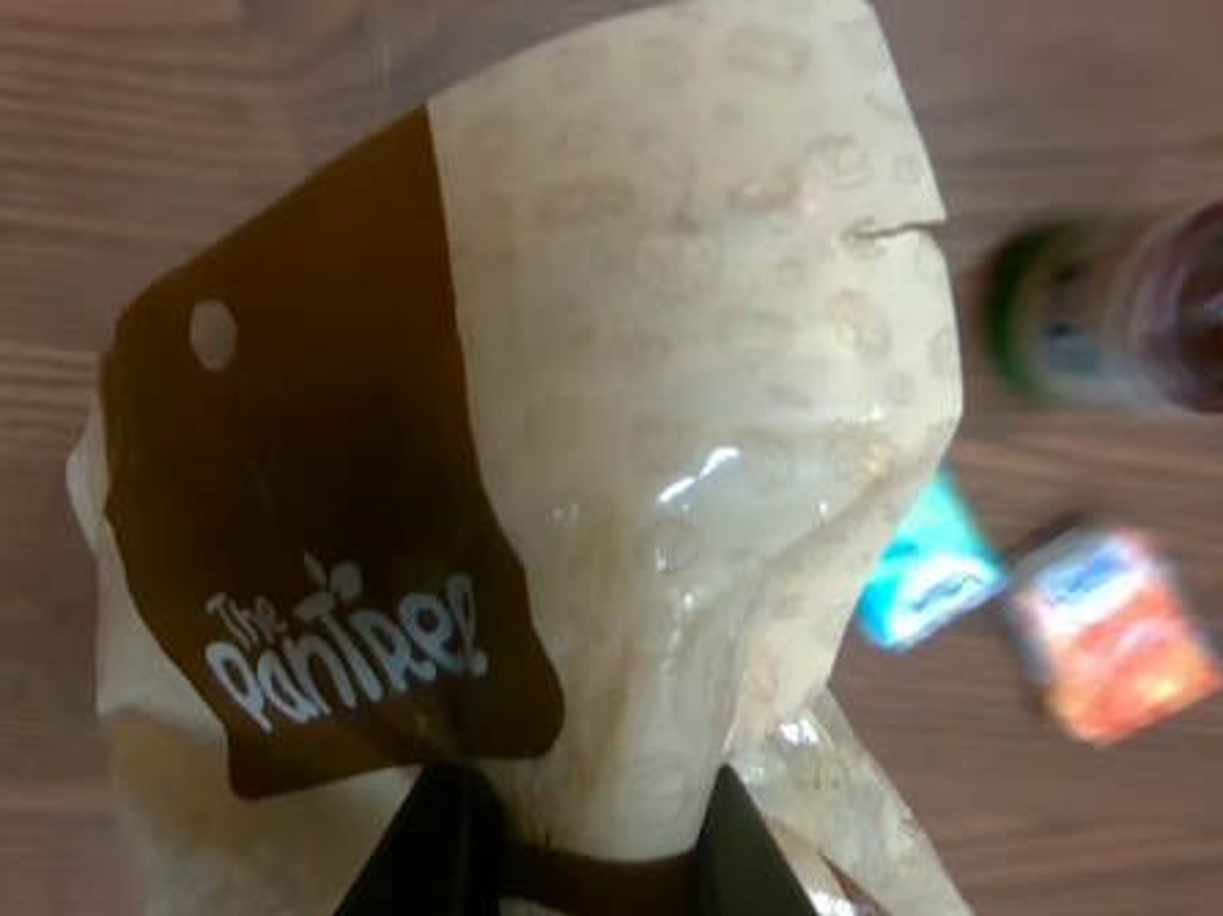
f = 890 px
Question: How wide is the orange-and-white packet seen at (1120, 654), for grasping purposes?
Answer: Roughly 62 mm.

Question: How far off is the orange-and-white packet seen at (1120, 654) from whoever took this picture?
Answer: Roughly 337 mm.

